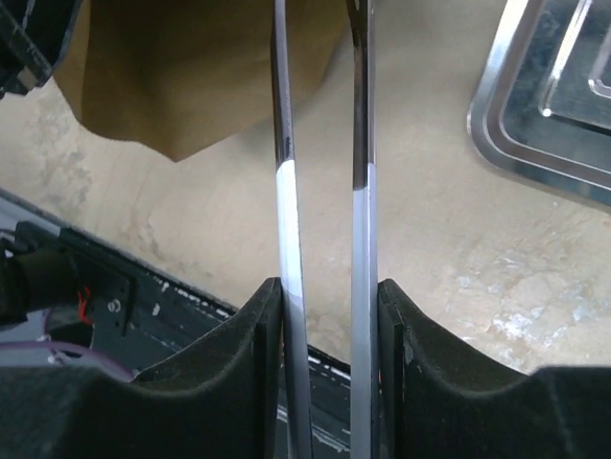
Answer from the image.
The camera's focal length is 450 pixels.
the spot at (174,176) vs the spot at (465,139) closest: the spot at (465,139)
the spot at (207,307) or the spot at (543,341) nearer camera: the spot at (543,341)
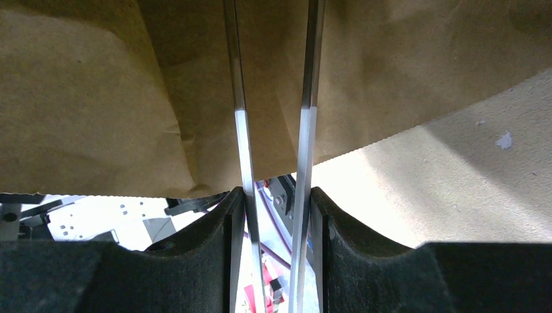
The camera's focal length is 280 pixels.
the spot at (195,225) vs the spot at (462,221) closest: the spot at (195,225)
the spot at (331,166) or the spot at (424,80) nearer camera: the spot at (424,80)
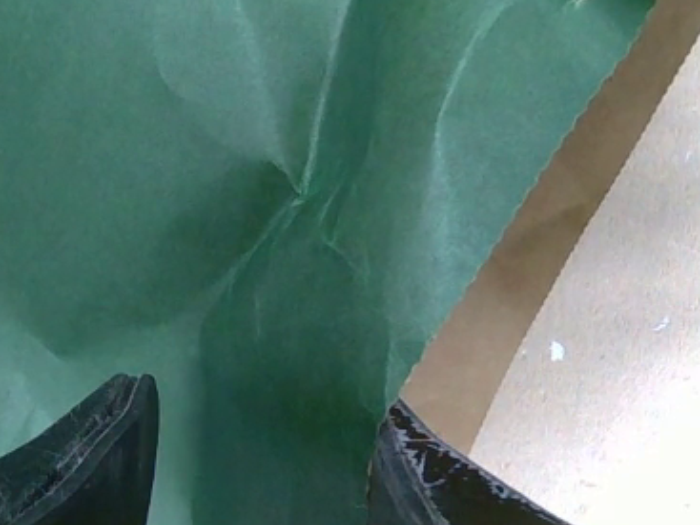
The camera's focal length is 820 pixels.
the spot at (166,485) vs the spot at (365,392) closest: the spot at (365,392)
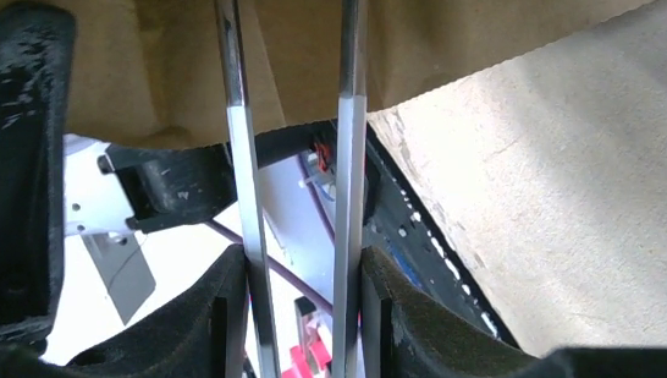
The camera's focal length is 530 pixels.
the spot at (203,25) vs the spot at (566,211) closest: the spot at (203,25)
